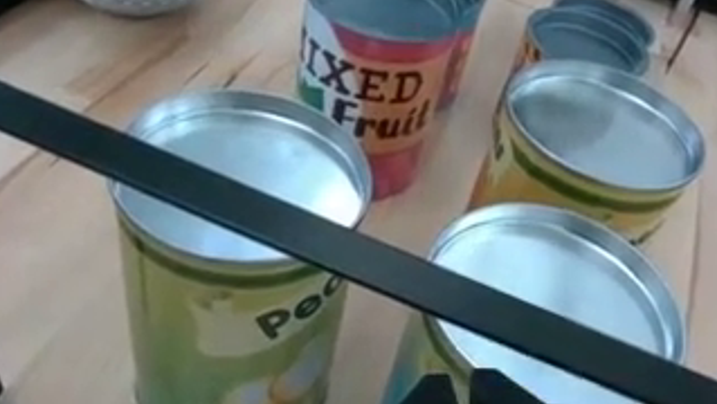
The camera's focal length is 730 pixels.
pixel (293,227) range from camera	0.13 meters
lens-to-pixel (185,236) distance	0.17 meters
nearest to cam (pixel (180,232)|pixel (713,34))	pixel (180,232)
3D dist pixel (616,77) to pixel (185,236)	0.17 meters
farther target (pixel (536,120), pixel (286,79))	pixel (286,79)
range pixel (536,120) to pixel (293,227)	0.14 meters
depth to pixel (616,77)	0.26 meters
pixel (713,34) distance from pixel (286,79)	0.40 meters
